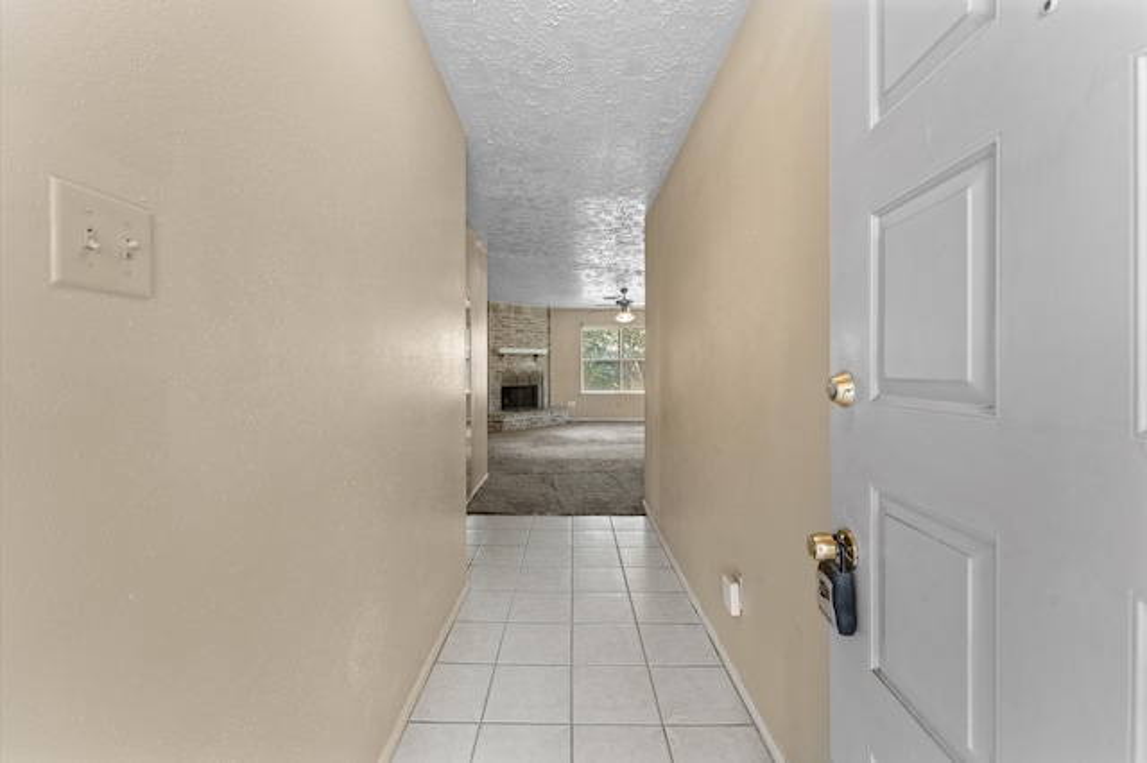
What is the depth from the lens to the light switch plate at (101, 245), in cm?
57.8
